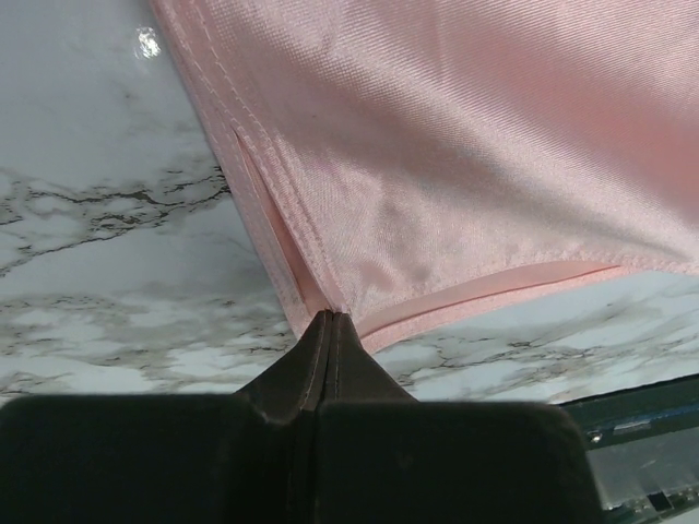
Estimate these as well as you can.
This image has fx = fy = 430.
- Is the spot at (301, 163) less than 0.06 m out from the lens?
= No.
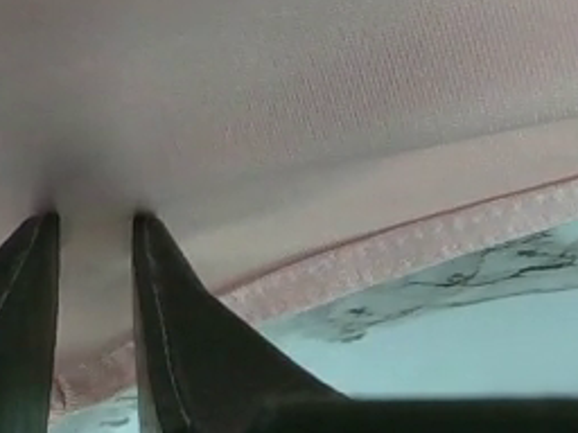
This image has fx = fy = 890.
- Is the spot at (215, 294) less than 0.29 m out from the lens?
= Yes.
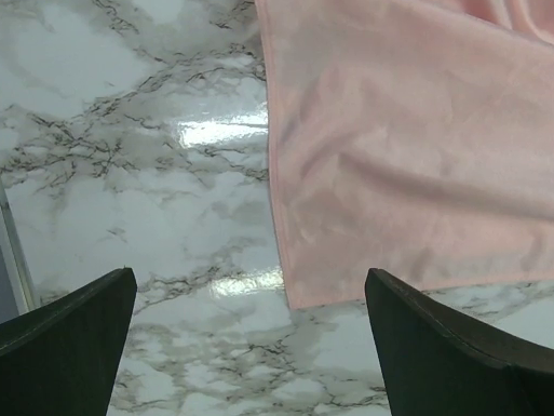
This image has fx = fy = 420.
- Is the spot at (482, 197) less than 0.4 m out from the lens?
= Yes.
